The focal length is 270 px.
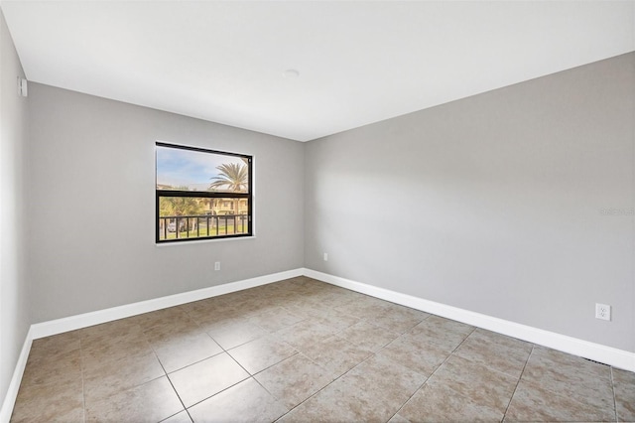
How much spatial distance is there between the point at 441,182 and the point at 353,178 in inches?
50.7

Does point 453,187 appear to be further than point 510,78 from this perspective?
Yes

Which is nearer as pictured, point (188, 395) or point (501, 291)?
point (188, 395)

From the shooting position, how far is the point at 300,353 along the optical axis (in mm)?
2287

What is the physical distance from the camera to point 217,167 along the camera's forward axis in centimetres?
387

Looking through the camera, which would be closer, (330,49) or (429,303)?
(330,49)

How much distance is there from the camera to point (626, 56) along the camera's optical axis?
2.04 meters

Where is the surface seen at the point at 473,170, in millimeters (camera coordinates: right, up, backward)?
(1630, 430, -2828)

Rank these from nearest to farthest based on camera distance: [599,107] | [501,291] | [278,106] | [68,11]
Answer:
[68,11] → [599,107] → [501,291] → [278,106]

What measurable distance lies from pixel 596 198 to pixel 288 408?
280 cm

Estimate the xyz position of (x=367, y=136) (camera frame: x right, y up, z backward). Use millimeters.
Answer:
(710, 1062, -3842)

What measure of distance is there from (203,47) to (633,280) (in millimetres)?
3640

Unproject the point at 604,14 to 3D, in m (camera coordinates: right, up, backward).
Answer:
(1.75, 1.20, -1.65)

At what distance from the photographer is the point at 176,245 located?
3369 mm

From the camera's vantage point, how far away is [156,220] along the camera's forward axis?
3.27 meters

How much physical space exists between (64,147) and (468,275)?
4289 millimetres

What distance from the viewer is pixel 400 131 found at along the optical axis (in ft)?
11.3

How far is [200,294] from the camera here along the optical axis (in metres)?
3.55

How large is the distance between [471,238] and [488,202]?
0.41m

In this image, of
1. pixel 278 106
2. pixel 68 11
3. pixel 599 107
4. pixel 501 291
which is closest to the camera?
pixel 68 11

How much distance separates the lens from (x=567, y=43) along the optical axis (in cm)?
193

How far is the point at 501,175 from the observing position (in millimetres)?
2650

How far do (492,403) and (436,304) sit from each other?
1430 millimetres
